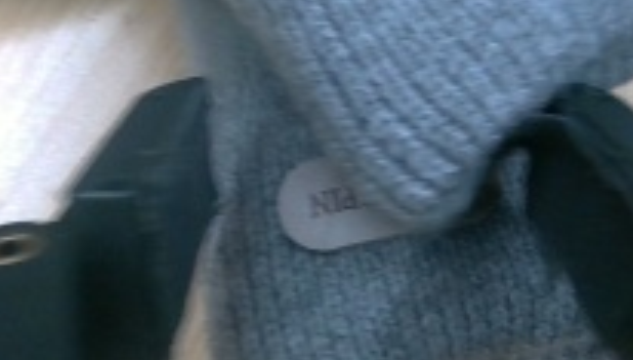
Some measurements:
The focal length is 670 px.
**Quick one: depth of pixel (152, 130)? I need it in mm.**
88

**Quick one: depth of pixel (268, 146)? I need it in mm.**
108

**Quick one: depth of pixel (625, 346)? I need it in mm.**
77

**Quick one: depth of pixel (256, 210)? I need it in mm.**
105

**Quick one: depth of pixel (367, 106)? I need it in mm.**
90

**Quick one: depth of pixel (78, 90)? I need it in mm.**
149

